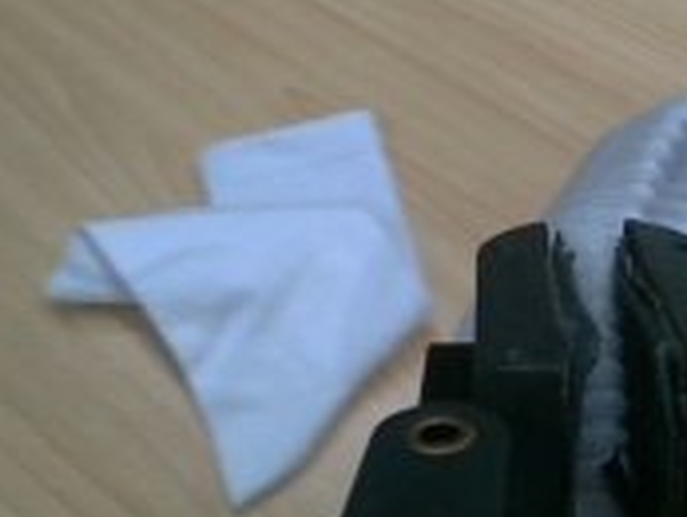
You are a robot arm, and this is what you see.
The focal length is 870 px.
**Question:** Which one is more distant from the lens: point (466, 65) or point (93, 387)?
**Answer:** point (466, 65)

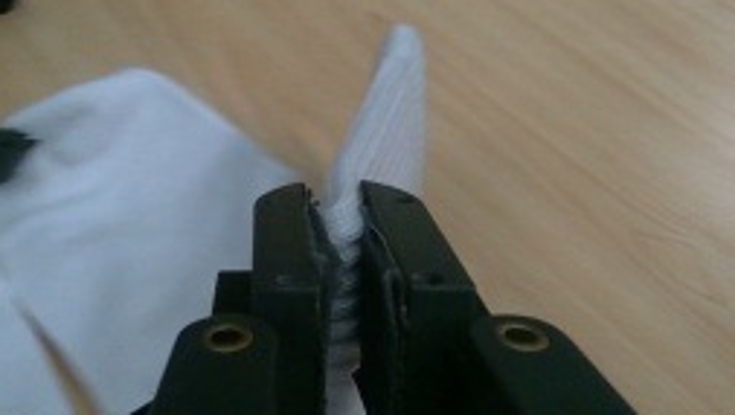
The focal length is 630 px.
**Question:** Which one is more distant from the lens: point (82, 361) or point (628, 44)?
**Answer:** point (628, 44)

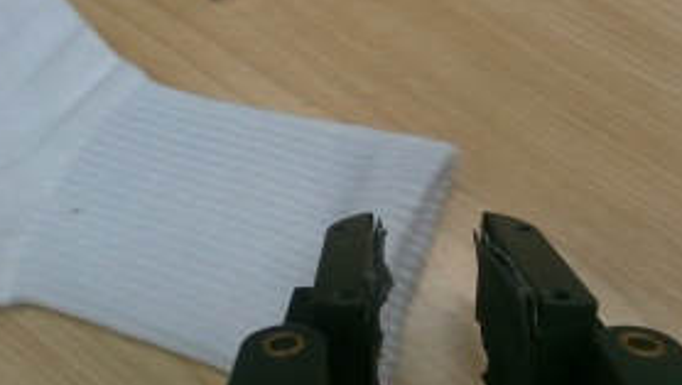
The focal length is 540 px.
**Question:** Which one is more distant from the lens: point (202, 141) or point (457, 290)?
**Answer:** point (202, 141)

